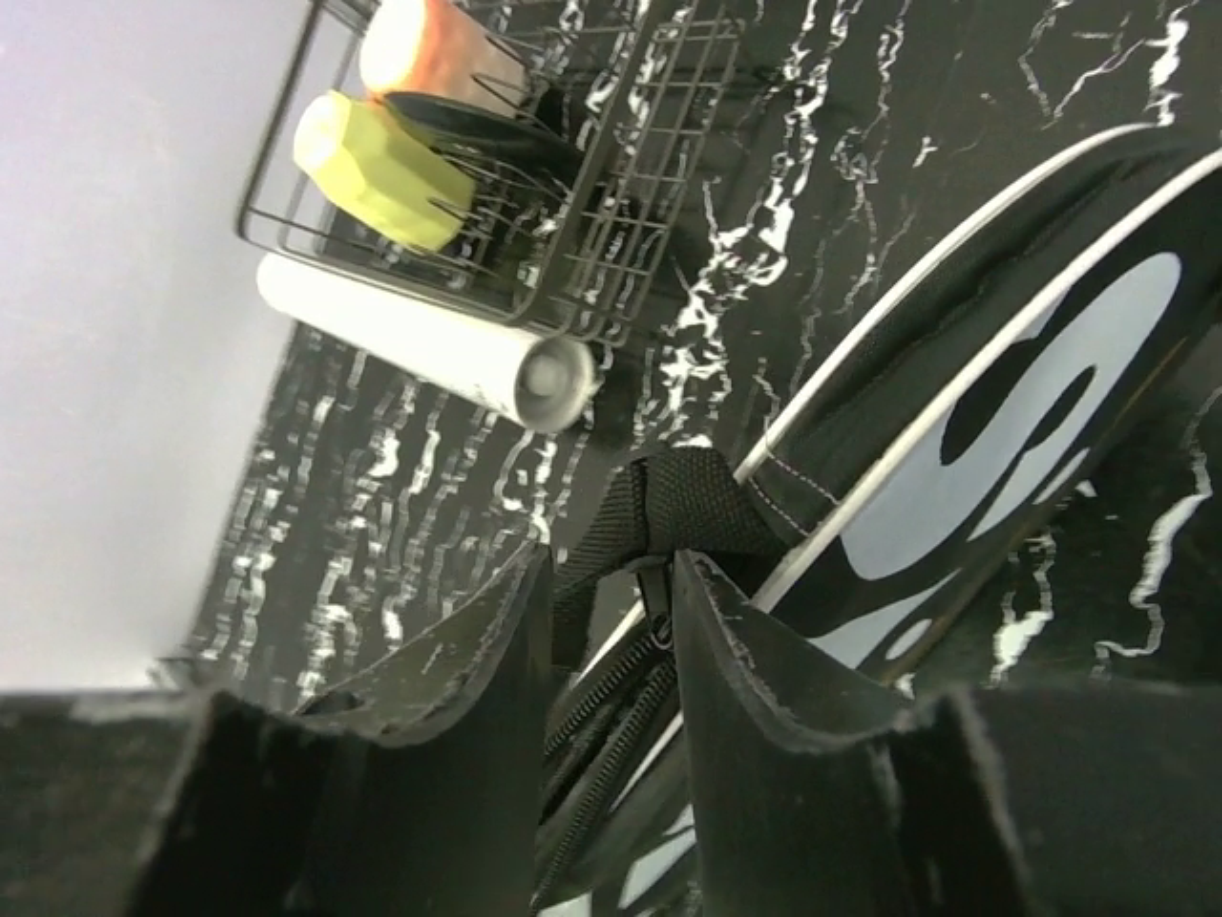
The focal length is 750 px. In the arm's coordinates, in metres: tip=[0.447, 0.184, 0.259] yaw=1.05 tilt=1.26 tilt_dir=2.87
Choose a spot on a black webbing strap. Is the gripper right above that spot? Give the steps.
Black webbing strap: pixel (673, 501)
Going straight down, the gripper lands at: (625, 567)
Offset right in the picture: about 0.011 m
Offset up in the picture: about 0.012 m
Picture right, in the arm's axes = (cos(yaw), sin(yaw)) = (cos(1.05), sin(1.05)) = (0.498, 0.867)
Picture up, in the arm's axes = (-sin(yaw), cos(yaw)) = (-0.867, 0.498)
Move = offset right * picture right + offset up * picture up = 0.011 * (0.498, 0.867) + 0.012 * (-0.867, 0.498) = (-0.005, 0.016) m
Target = tip + move = (0.447, 0.184) + (-0.005, 0.016) = (0.442, 0.200) m
Length of the move = sqrt((-0.005)^2 + 0.016^2) = 0.017 m
Lined up (within 0.02 m)? 0.017 < 0.02, so yes
